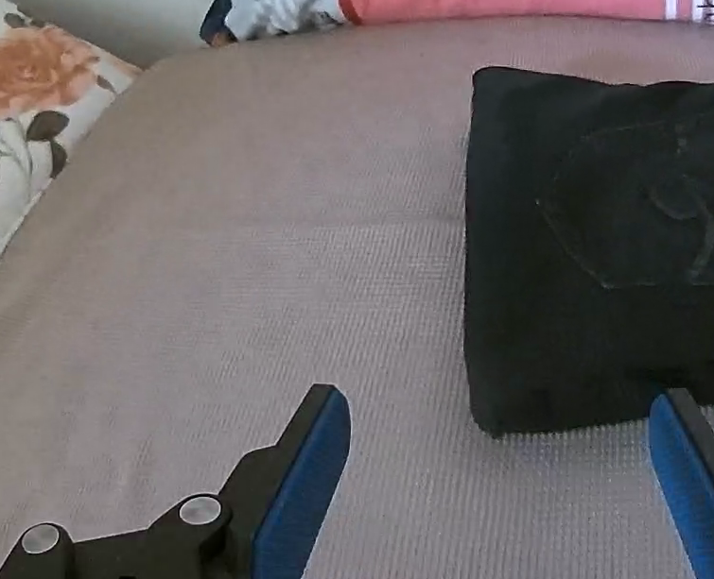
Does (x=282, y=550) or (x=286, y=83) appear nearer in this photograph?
(x=282, y=550)

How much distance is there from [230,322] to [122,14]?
0.584 m

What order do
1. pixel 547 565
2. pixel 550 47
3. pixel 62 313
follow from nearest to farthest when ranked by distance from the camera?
pixel 547 565 → pixel 62 313 → pixel 550 47

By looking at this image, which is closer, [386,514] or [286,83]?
[386,514]

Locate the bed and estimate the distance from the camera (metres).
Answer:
(304, 264), 0.334 metres

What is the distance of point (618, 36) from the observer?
41.0cm

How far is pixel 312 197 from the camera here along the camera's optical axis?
372 millimetres

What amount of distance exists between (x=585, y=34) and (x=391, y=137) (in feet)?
0.651

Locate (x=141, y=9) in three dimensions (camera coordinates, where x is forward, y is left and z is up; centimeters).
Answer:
(67.2, 30.5, 35.3)

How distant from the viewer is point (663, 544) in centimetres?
18.6

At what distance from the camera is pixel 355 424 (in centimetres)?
26.2

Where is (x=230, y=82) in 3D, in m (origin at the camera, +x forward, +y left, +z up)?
(0.516, 0.126, 0.189)

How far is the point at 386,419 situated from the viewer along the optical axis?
0.259m

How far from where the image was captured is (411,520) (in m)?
0.225

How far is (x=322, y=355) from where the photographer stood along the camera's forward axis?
0.954 ft

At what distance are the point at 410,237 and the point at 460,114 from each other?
120 mm

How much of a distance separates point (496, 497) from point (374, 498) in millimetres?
51

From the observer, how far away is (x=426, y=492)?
0.232 metres
